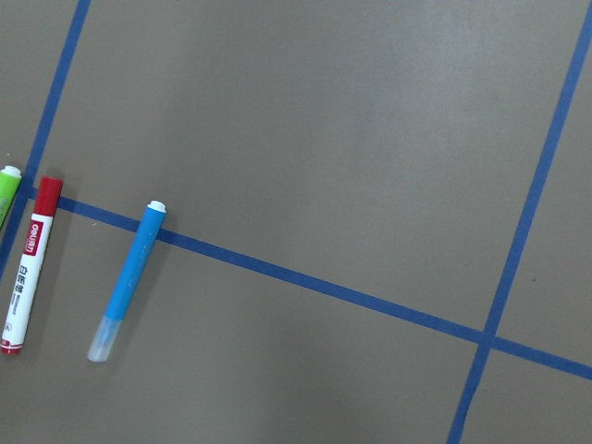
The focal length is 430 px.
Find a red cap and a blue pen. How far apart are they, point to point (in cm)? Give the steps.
Red cap: pixel (50, 187), depth ≈ 33.8 cm
Blue pen: pixel (122, 295), depth ≈ 33.5 cm
Difference across the image ≈ 10.4 cm
Depth difference = 33.8 - 33.5 = 0.3 cm
Total distance = sqrt(difference across the image^2 + depth difference^2) = sqrt(10.4^2 + 0.3^2) = 10.4 cm
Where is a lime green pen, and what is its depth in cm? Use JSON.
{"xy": [11, 173], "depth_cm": 34.1}
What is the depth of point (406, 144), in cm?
34.3
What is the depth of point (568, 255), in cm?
33.8
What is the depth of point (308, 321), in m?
0.342
